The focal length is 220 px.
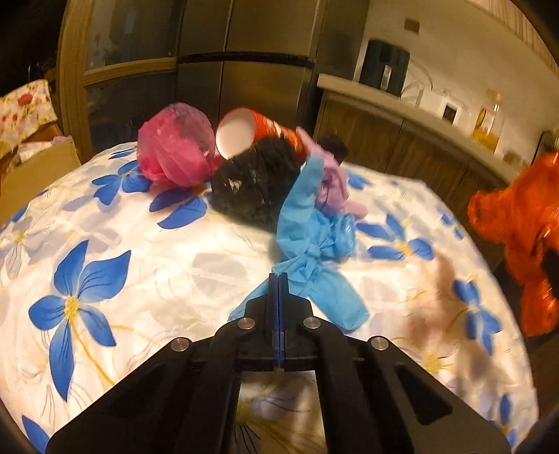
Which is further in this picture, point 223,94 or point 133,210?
point 223,94

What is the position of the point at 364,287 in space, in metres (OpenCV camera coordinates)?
(0.066, 0.045, 0.152)

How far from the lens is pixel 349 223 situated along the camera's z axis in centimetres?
17.4

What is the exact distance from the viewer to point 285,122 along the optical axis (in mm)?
699

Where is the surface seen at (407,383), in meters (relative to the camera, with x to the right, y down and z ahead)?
(0.042, 0.051, 0.047)

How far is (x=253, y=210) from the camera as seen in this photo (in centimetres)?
16.4

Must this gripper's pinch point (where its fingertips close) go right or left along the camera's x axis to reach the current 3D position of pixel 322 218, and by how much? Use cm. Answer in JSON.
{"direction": "right", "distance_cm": 3.7}

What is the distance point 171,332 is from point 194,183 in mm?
131

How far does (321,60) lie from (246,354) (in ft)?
2.843

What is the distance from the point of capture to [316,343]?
71mm

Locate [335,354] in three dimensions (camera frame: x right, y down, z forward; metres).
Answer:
(0.019, 0.042, 0.062)

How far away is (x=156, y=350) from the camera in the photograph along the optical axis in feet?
0.297

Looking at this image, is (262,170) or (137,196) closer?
(262,170)

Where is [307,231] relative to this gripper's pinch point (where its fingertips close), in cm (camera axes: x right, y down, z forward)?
(2.1, -3.3, 1.8)

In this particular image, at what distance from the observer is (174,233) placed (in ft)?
0.521

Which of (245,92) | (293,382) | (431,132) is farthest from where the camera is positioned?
(245,92)

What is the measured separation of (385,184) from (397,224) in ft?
0.509

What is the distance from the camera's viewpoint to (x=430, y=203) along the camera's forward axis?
349mm

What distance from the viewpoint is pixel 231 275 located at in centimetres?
14.3

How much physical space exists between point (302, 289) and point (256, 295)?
29 millimetres

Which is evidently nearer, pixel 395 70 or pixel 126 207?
pixel 126 207

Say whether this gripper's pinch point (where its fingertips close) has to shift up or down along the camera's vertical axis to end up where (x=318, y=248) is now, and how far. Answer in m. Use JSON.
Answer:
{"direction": "up", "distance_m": 0.021}

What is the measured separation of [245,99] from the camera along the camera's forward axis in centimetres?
71.2

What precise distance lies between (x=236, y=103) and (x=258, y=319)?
857 millimetres

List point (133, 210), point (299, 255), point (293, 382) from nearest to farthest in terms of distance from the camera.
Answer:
point (293, 382)
point (299, 255)
point (133, 210)

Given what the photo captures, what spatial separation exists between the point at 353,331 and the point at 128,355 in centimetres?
13.8

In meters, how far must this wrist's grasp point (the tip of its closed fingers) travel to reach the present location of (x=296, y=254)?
0.023
